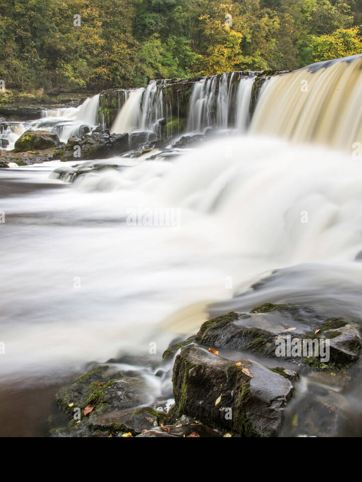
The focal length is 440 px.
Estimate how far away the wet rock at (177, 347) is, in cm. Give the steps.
Edges: (162, 359), (193, 335)
True size ≈ 30.7 cm
Size in the image = sqrt((193 - 162)^2 + (359 - 335)^2) = 39 px
Depth = focal length * true size / size in the image = 440 * 30.7 / 39 = 346.4 cm
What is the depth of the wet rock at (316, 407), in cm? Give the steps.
Edges: (284, 414), (346, 413)
True size ≈ 33.5 cm
Size in the image = sqrt((346 - 284)^2 + (414 - 413)^2) = 62 px
Depth = focal length * true size / size in the image = 440 * 33.5 / 62 = 237.7 cm
